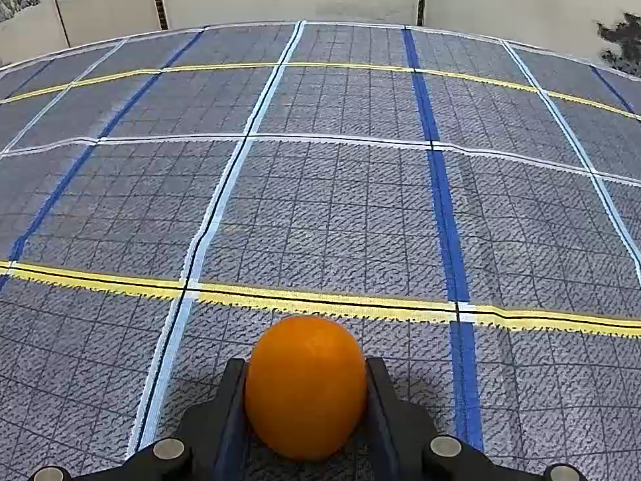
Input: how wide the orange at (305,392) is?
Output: 0.032 meters
